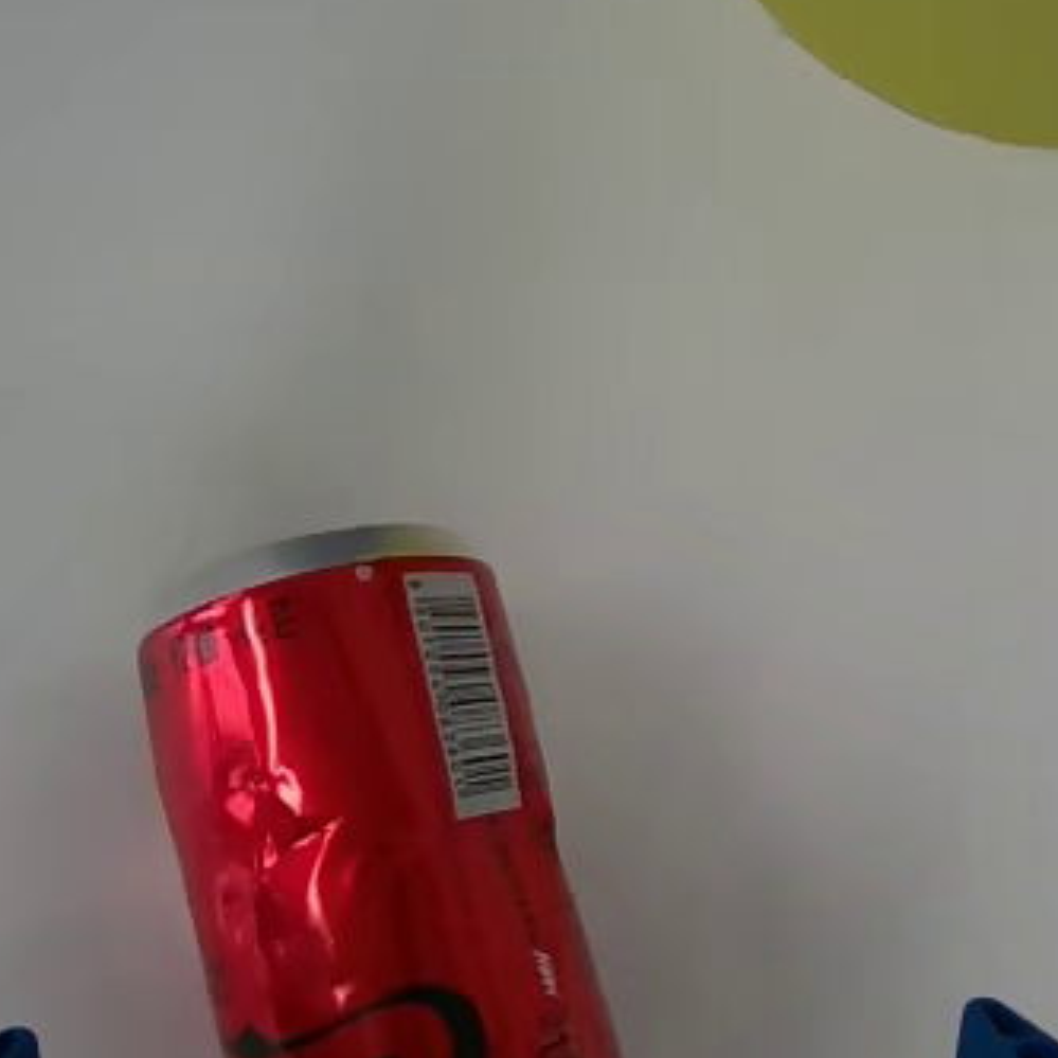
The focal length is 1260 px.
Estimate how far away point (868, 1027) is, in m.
0.213
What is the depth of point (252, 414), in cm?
21.1
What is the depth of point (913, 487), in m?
0.236
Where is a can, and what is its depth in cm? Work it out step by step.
Pixel: (401, 948)
Edge pixels: (212, 1004), (575, 913)
Size in pixels = √((575 − 212)² + (1004 − 913)²) = 374 px
True size ≈ 4.8 cm
Depth = focal length × true size ÷ size in pixels = 1260 × 4.8 ÷ 374 = 16.2 cm
